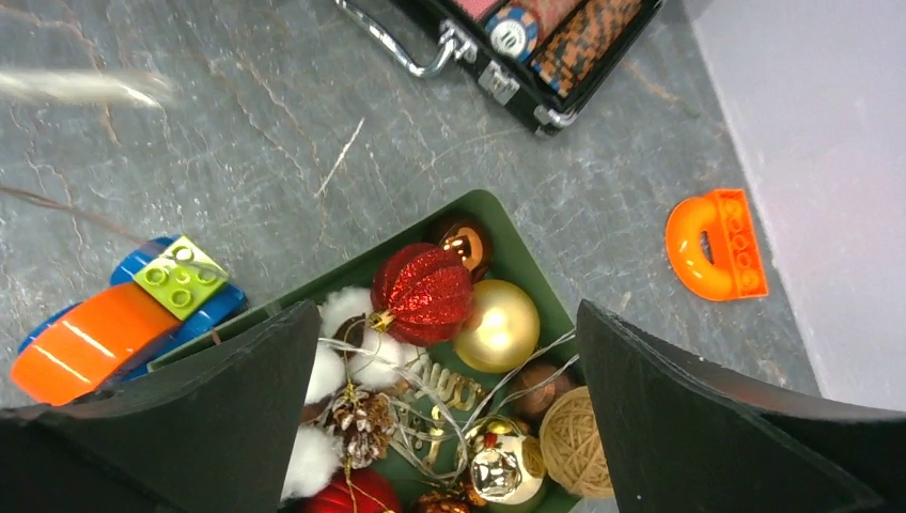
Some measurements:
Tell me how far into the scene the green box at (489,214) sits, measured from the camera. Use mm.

~288 millimeters.

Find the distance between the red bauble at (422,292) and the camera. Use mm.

~233 millimeters.

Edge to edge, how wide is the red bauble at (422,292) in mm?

~52 millimeters.

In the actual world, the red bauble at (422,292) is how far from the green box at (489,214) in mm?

~81 millimeters.

